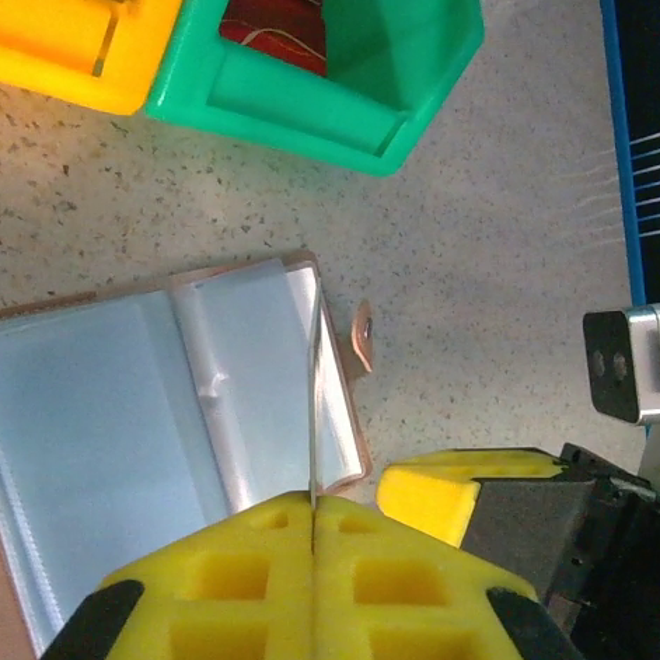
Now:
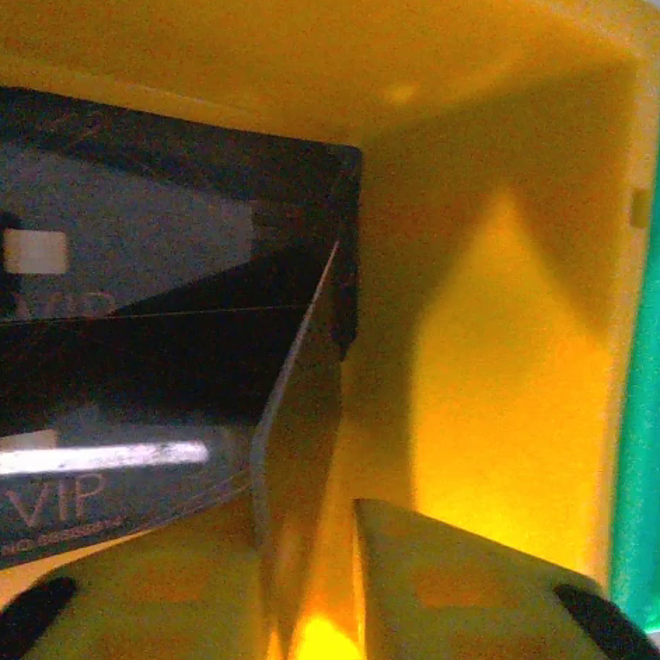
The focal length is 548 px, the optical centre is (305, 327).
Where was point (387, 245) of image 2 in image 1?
out of view
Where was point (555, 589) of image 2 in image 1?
on the gripper
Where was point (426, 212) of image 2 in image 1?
out of view
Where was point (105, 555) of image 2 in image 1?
on the gripper
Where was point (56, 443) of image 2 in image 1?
out of view
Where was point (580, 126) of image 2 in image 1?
out of view
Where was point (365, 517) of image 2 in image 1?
on the gripper
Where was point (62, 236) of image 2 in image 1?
out of view
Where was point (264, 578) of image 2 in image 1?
on the gripper
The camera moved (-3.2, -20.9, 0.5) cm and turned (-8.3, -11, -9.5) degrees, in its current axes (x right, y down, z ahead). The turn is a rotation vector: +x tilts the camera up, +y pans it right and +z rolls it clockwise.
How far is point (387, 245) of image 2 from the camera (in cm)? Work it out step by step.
In image 1: out of view, so can't triangulate
Estimated depth: about 13.8 cm
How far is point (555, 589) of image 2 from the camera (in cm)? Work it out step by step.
In image 1: it moves with the camera, so can't triangulate
Estimated depth: about 6.1 cm
